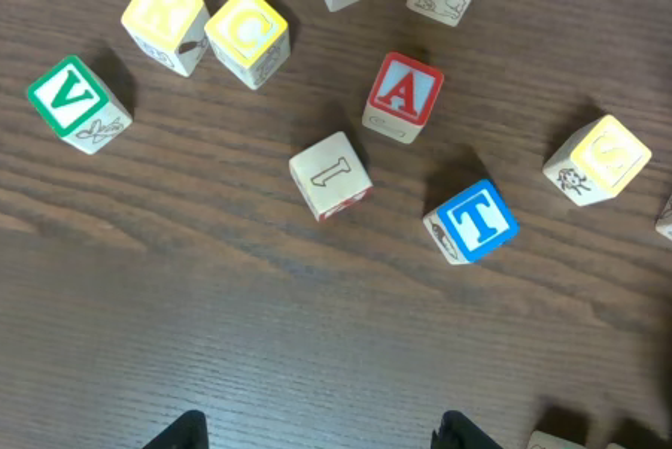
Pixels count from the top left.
Q: Does the width of the wooden cube @ (330, 173) exceed 2 centimetres?
A: yes
Q: depth of the block @ (73, 102)
(Unit: centimetres) Roughly is fine.
A: 23 centimetres or so.
